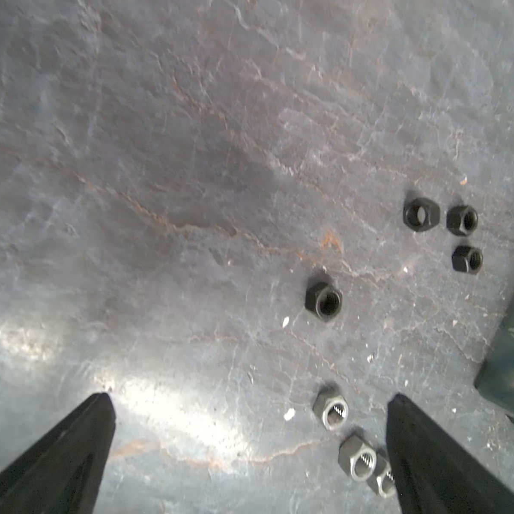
**Question:** Vertically in the frame, which direction is the black nut at column 422, row 211 from the outer silver nut at column 357, row 455: down or up?
**Answer:** up

**Question:** Keeping the gripper fixed, does the outer silver nut at column 357, row 455 need to slide rightward to come in line with it? Reply YES or NO.
**Answer:** NO

**Question:** if the gripper shifts left, is it moving away from the black nut at column 422, row 211? Reply YES or NO.
**Answer:** YES

**Question:** Suppose the gripper extends 77 millimeters forward. Do the fingertips end up beyond the point level with the outer silver nut at column 357, row 455? Reply YES or NO.
**Answer:** YES

